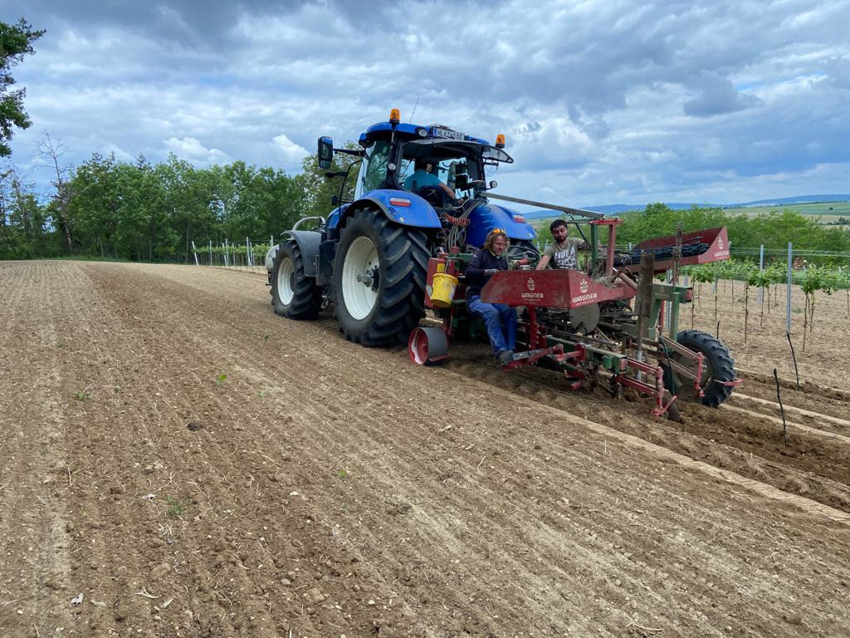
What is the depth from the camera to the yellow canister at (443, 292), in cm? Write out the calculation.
Edge pixels: (446, 273), (438, 307)
Physical size across the view ≈ 33.2 cm
Apparent size = √((446 − 438)² + (307 − 273)²) = 35 px
Focal length ≈ 580 px
Distance from the camera = focal length × physical size ÷ apparent size = 580 × 33.2 ÷ 35 = 550.2 cm
